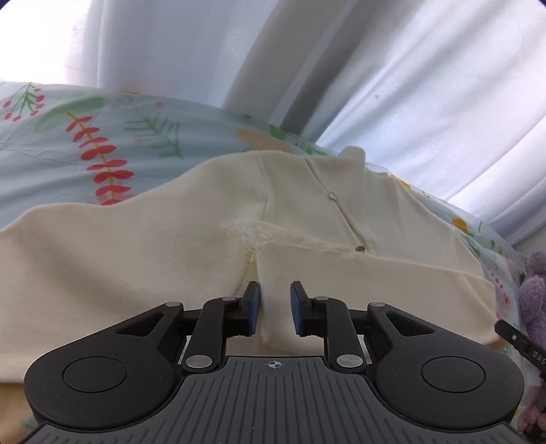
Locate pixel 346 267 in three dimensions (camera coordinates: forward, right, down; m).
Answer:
(0.200, 0.059, 0.033)

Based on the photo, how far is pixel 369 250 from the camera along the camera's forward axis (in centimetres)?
23.8

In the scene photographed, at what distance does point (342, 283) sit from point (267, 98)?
0.225 m

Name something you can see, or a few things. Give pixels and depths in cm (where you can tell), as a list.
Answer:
- bed sheet (51, 143)
- cream garment (136, 260): 15.0 cm

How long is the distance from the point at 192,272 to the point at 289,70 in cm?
23.2

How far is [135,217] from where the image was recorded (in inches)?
6.53

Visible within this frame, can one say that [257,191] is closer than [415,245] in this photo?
Yes

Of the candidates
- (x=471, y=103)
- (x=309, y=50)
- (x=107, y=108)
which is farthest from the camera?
(x=471, y=103)

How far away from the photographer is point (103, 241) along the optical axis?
14.8 cm

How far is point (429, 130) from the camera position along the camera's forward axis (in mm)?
326

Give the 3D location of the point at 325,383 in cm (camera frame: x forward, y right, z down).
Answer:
(5.2, 1.2, 3.8)

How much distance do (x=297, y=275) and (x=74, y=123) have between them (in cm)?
24.8

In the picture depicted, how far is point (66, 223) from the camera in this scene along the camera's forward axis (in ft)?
0.462

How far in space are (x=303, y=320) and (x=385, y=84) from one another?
30.3cm

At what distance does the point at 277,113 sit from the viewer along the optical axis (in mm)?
306

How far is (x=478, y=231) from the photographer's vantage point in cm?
44.0

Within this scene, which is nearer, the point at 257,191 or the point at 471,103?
the point at 257,191

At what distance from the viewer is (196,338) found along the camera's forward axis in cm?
7.1
